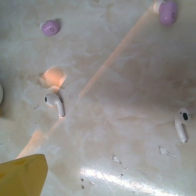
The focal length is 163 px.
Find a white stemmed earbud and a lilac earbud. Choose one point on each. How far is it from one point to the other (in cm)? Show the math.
White stemmed earbud: pixel (55, 103), depth ≈ 20.2 cm
Lilac earbud: pixel (51, 28), depth ≈ 19.6 cm
Difference across the image ≈ 9.2 cm
Depth difference = 20.2 − 19.6 = 0.6 cm
Distance = √(difference across the image² + depth difference²) = √(9.2² + 0.6²) = 9.2 cm
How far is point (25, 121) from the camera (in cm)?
22.1
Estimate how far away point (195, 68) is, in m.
0.153
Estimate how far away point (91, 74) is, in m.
0.189
